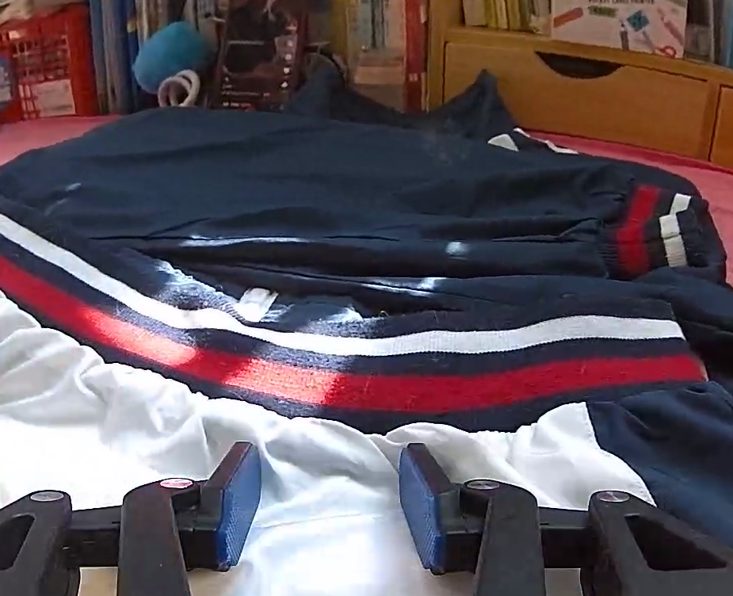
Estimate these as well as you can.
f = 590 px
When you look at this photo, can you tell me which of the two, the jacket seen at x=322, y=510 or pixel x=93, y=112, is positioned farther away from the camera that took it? Farther: pixel x=93, y=112
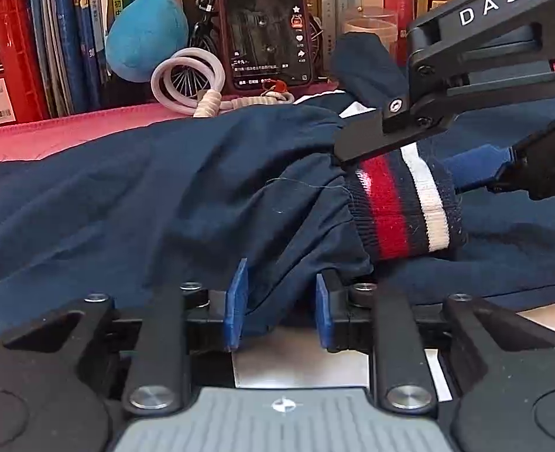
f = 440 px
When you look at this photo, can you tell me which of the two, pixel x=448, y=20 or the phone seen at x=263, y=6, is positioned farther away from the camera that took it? Farther: the phone seen at x=263, y=6
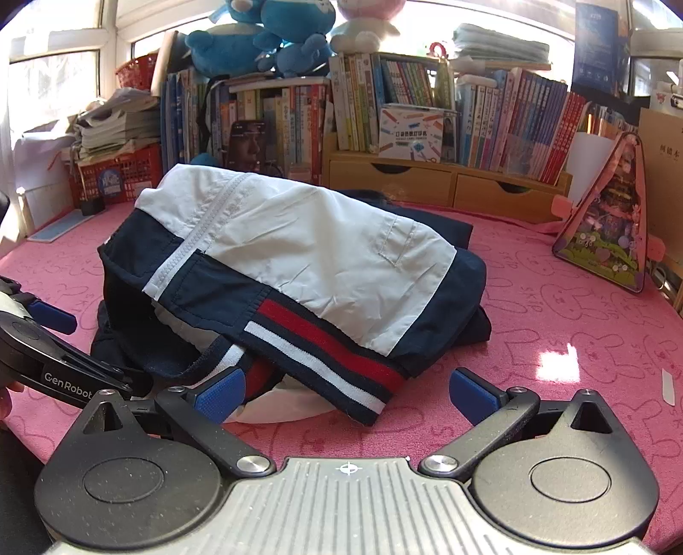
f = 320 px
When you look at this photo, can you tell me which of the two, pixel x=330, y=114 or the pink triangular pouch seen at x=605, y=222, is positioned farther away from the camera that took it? Farther: pixel x=330, y=114
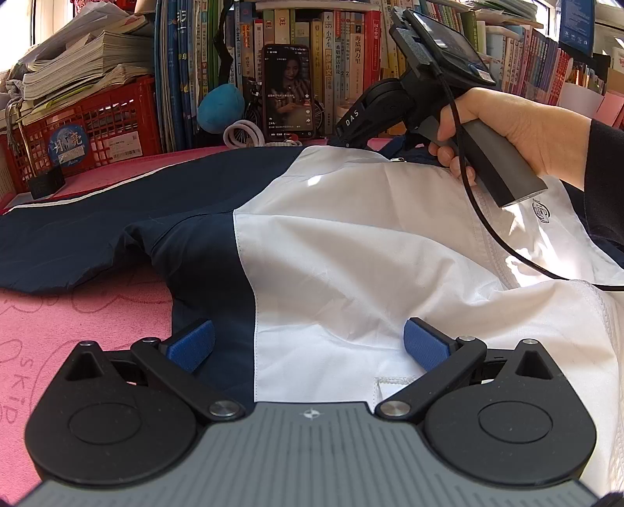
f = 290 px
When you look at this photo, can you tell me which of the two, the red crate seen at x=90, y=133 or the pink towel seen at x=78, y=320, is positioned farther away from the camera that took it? Farther: the red crate
